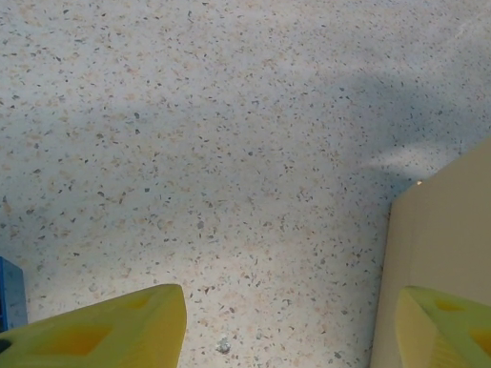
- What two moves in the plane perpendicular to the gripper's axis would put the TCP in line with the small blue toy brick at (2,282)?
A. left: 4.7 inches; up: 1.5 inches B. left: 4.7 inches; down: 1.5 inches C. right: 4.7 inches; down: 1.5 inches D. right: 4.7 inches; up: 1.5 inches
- B. left: 4.7 inches; down: 1.5 inches
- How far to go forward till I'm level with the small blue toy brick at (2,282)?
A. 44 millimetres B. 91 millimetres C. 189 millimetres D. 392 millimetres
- A. 44 millimetres
